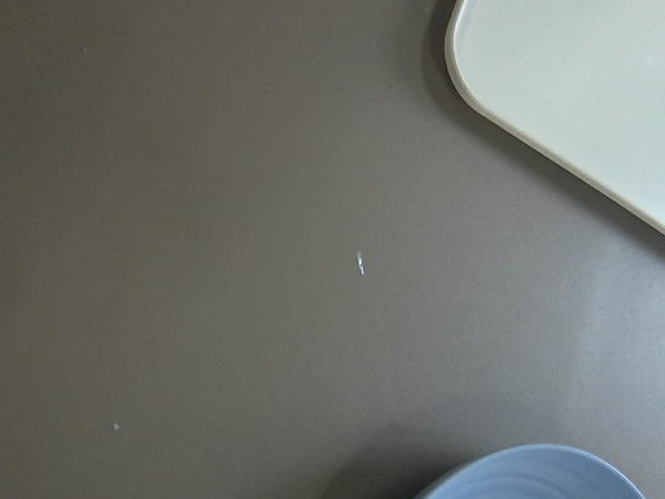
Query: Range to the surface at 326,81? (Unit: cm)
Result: 29.6 cm.
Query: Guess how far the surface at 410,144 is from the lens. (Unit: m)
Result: 0.315 m.
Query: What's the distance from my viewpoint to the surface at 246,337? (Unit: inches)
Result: 10.5 in.
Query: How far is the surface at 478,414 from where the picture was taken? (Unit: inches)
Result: 12.6 in.
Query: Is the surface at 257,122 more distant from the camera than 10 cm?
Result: Yes.
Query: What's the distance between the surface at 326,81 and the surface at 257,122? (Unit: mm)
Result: 44 mm.
